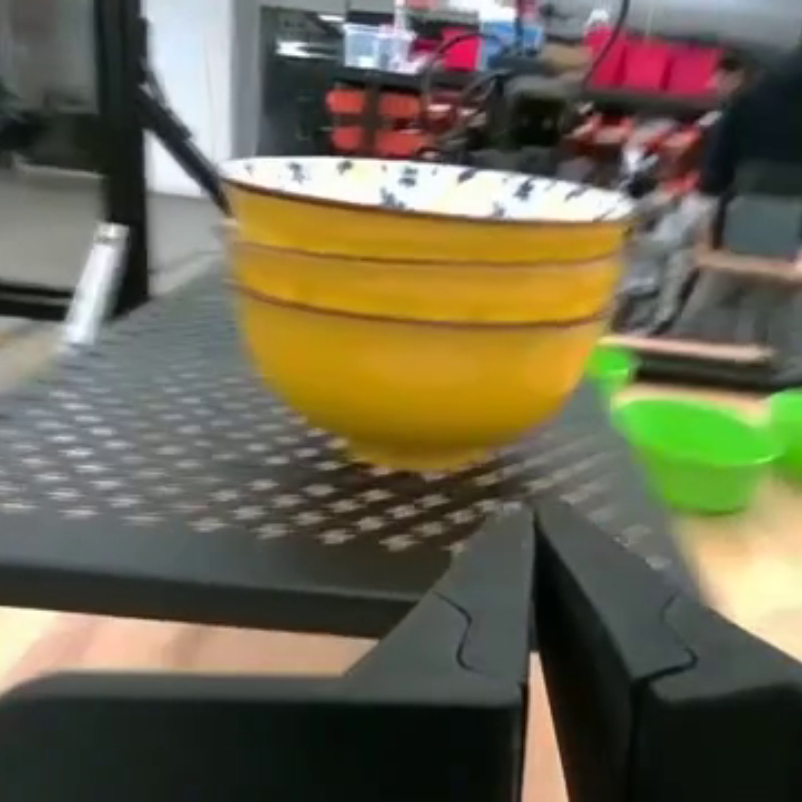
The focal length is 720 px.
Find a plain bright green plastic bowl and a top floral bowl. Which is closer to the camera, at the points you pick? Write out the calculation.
Plain bright green plastic bowl: at (689, 468), depth ~ 51.1 cm
Top floral bowl: at (319, 203), depth ~ 16.3 cm
Compare the depths: 16.3 < 51.1
Closer: top floral bowl
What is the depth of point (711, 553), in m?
0.461
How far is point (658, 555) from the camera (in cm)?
18.9
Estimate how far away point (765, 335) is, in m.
3.080
